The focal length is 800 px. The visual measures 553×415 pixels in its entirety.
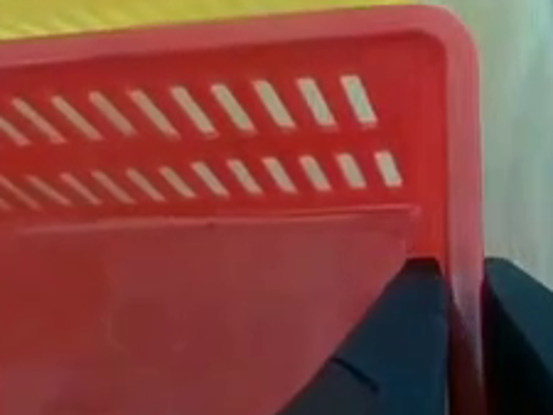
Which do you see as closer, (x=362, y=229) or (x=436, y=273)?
(x=436, y=273)

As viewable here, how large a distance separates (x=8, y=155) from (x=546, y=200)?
0.407 ft

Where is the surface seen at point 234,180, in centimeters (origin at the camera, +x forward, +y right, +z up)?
(14.6, -0.7, 0.5)

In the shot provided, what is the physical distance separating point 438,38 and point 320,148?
0.038 m

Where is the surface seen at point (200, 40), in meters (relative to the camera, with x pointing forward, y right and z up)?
(0.110, -0.010, 0.023)

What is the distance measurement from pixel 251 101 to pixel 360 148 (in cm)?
2.1

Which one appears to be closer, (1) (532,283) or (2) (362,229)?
(1) (532,283)

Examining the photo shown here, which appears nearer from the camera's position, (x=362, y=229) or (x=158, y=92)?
(x=158, y=92)

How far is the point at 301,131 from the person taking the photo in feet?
0.422

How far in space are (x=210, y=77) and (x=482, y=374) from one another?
5.6cm

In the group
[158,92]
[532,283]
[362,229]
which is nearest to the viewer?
[532,283]

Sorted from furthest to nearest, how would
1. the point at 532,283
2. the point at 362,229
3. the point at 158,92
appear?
1. the point at 362,229
2. the point at 158,92
3. the point at 532,283

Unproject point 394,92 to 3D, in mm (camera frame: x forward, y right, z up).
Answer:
(113, 17, 17)

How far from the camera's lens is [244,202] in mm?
154

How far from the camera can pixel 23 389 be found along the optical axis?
167 mm

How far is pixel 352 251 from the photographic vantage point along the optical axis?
0.150m

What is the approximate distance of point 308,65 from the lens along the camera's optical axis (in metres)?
0.110

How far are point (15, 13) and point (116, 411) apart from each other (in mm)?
83

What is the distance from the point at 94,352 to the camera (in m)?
0.163

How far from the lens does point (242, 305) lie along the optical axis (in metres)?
0.155

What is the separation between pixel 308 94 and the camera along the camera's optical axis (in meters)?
0.118

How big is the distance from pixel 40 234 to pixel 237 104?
0.067 meters

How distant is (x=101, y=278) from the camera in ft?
0.542
